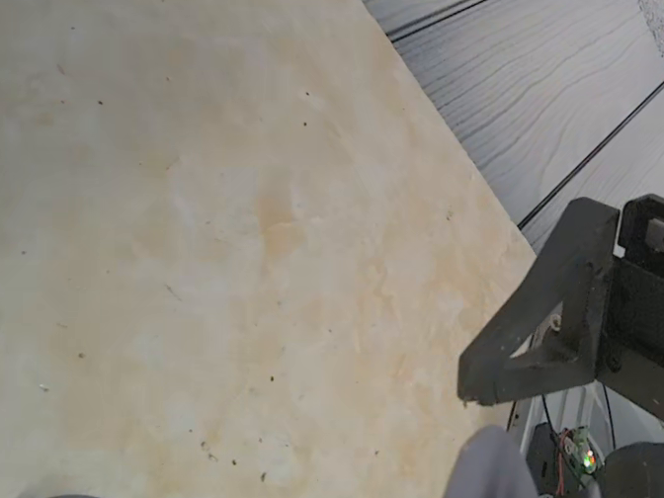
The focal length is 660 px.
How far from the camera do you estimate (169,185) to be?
42.1cm

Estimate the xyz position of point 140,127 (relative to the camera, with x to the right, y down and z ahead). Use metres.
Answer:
(-0.095, -0.061, 0.422)

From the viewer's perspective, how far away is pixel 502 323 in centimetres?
18.4

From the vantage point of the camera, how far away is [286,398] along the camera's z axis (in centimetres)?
42.2

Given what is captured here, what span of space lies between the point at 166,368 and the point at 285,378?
7.1cm

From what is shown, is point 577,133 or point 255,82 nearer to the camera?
point 255,82

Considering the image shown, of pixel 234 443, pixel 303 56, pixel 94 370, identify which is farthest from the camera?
pixel 303 56

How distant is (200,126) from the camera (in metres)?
0.449

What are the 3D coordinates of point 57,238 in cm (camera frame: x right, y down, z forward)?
(-11.6, -0.4, 37.0)

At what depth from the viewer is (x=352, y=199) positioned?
521 mm

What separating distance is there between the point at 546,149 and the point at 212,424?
43.4cm

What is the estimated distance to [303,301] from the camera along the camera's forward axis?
456mm

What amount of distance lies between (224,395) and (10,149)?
14.6 cm

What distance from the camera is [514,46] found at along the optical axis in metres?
0.625

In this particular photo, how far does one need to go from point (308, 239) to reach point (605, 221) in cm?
29.8

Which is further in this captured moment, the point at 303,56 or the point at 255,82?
the point at 303,56

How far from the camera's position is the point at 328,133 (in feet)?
1.738

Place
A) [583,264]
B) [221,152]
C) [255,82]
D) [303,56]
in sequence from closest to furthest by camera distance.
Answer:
[583,264] < [221,152] < [255,82] < [303,56]

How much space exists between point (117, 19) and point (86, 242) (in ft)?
0.430

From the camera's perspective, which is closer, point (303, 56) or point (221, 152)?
point (221, 152)

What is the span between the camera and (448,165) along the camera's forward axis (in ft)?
2.076

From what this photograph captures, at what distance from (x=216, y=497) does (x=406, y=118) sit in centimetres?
34.8

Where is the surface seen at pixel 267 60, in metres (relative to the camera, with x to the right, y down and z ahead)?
(-0.037, -0.123, 0.510)
